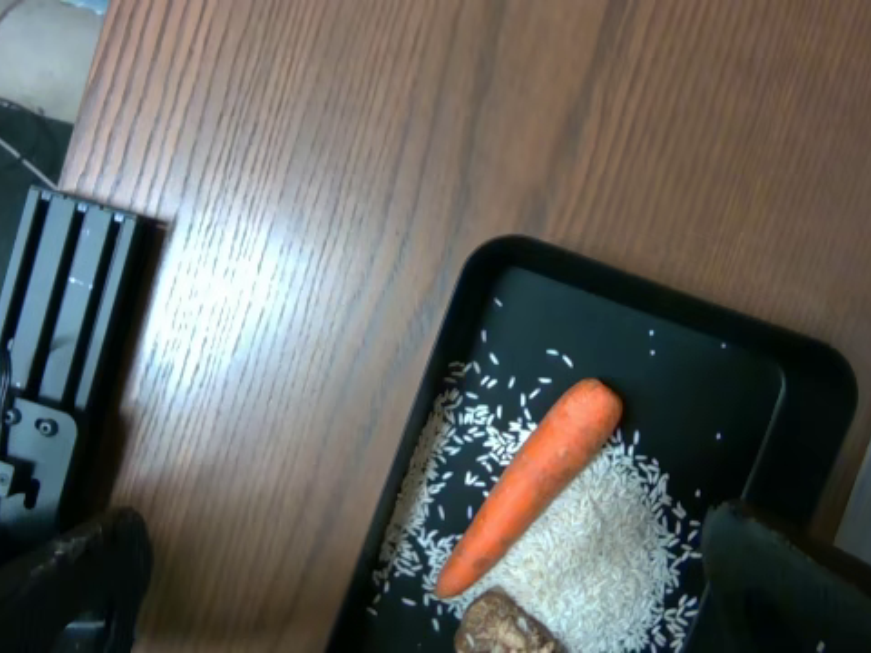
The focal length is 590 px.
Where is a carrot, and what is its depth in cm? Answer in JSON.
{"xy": [557, 452], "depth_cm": 28.1}
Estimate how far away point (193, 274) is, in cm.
31.3
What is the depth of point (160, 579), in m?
0.320
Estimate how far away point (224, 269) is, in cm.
31.2
